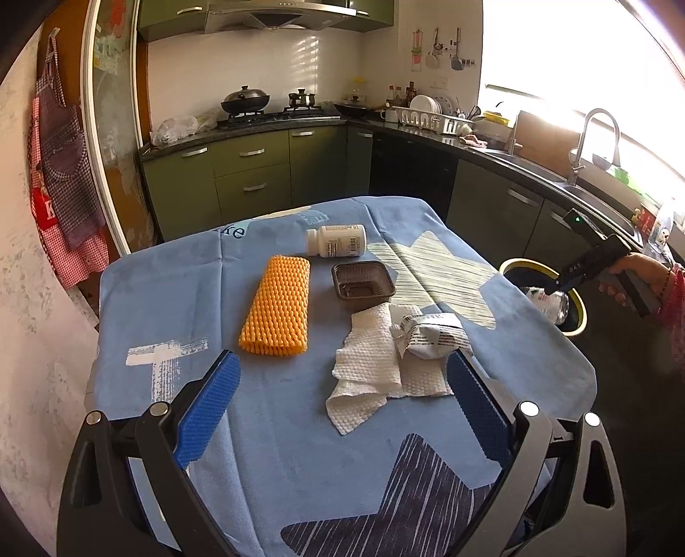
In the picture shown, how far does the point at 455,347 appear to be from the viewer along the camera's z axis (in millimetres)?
230

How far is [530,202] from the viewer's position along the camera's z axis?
69.8 cm

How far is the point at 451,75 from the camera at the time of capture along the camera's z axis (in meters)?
1.172

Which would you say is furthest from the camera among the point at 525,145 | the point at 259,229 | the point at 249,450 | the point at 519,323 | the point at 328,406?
the point at 525,145

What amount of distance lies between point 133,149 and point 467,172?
5.279ft

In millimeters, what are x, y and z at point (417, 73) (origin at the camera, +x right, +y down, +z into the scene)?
(544, -1471, 1355)

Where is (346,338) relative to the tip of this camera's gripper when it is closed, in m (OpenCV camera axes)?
(0.007, 0.024, 0.145)

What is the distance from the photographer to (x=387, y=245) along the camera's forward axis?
1.383 ft

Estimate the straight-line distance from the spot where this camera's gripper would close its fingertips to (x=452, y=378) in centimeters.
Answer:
5.7

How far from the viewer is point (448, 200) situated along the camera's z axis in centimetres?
104.2

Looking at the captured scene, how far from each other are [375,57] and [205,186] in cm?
164.4

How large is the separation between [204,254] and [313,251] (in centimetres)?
17.6

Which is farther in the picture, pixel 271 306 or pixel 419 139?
pixel 419 139

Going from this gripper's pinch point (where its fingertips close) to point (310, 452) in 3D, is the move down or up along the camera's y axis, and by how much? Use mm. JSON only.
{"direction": "down", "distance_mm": 105}

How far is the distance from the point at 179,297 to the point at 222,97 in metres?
1.797

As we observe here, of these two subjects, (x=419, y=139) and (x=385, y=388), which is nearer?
(x=385, y=388)

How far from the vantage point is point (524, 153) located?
986mm

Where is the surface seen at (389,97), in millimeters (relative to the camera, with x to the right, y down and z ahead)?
(368, -1378, 1579)

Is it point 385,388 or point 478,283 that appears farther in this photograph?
point 478,283

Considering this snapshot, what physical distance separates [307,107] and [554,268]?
5.539ft

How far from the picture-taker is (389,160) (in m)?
1.275

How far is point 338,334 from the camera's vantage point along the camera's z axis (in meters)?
0.284

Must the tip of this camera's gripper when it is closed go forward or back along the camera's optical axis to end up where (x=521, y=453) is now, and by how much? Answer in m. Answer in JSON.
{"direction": "back", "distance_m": 0.085}

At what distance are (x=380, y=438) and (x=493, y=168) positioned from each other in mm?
966

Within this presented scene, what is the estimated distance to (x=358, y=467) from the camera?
175mm

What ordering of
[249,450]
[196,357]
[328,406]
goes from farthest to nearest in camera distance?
[196,357], [328,406], [249,450]

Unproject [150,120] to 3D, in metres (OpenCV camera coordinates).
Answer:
(-1.303, -1.111, 1.190)
